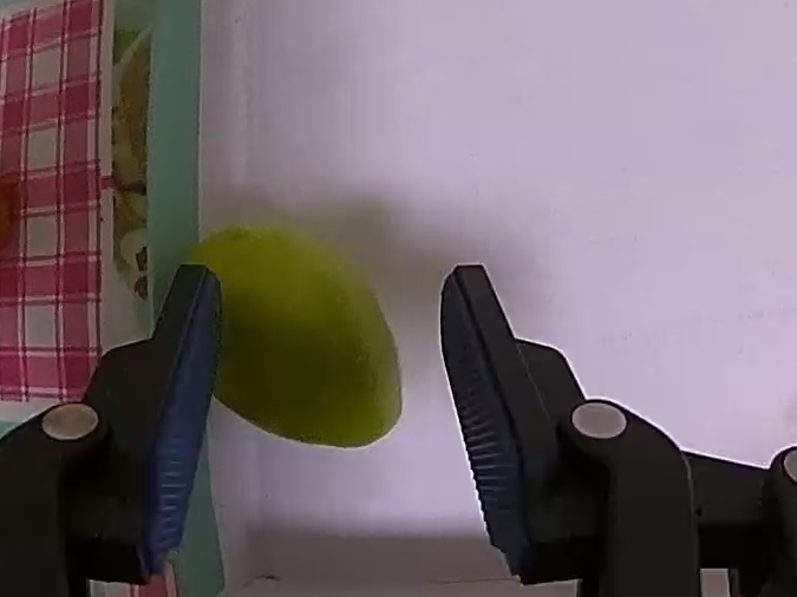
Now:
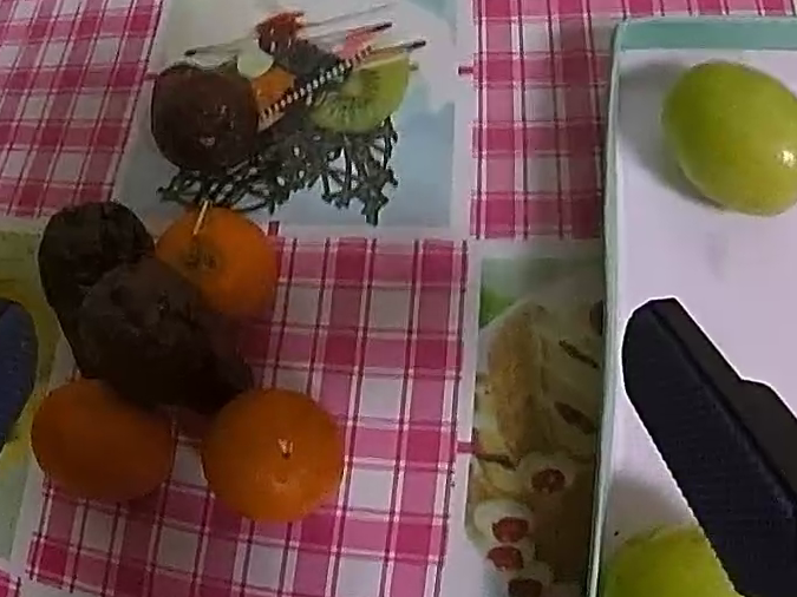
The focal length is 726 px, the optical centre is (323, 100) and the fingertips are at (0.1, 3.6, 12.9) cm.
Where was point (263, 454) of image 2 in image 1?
out of view
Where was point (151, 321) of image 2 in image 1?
out of view
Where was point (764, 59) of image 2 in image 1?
out of view
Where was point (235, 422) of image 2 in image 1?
out of view
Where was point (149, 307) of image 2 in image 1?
out of view
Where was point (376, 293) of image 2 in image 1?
[36, 55]
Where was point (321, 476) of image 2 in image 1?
out of view
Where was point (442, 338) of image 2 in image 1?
[85, 80]
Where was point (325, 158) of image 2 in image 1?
out of view
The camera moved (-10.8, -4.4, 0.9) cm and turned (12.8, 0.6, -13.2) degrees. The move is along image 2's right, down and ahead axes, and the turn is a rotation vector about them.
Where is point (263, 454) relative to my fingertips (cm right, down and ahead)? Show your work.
In image 1: out of view, so can't triangulate
Depth ≈ 16.0 cm
Right of the camera ≈ -1.5 cm
Down from the camera ≈ 8.5 cm
From the fingertips = (right, down, depth) - fingertips = (-1.5, 8.5, 16.0) - (0.1, 3.6, 12.9) = (-1.6, 4.9, 3.1) cm
Between the fingers? no
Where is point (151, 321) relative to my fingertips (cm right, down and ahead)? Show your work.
In image 1: out of view, so can't triangulate
Depth ≈ 16.3 cm
Right of the camera ≈ -4.1 cm
Down from the camera ≈ 5.2 cm
From the fingertips = (right, down, depth) - fingertips = (-4.1, 5.2, 16.3) - (0.1, 3.6, 12.9) = (-4.2, 1.6, 3.4) cm
Between the fingers? no
